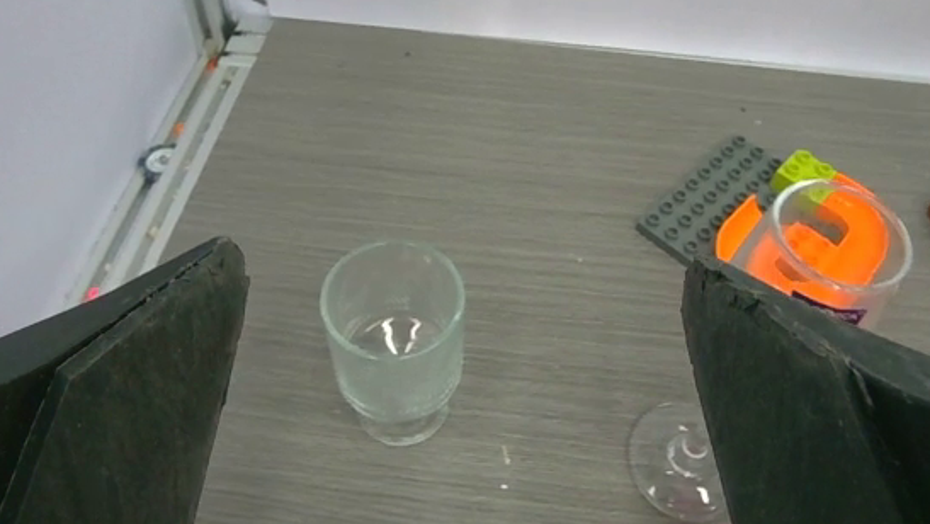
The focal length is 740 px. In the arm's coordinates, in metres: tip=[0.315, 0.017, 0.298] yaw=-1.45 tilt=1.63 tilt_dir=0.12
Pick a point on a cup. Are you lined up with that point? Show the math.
Cup: pixel (391, 296)
Going straight down, the gripper lands: below the image
Gap right in the image ≈ -0.036 m
Gap up in the image ≈ 0.132 m
Image right, in the arm's axes = (cos(yaw), sin(yaw)) = (cos(-1.45), sin(-1.45)) = (0.121, -0.993)
Image up, in the arm's axes = (-sin(yaw), cos(yaw)) = (0.993, 0.121)
Move = gap right × image right + gap up × image up = -0.036 × (0.121, -0.993) + 0.132 × (0.993, 0.121) = (0.127, 0.052) m
Goal = tip + move = (0.315, 0.017) + (0.127, 0.052) = (0.442, 0.069) m
Length of the move = √(0.127² + 0.052²) = 0.137 m
Lined up (within 0.02 m)? 0.137 ≥ 0.02, so no
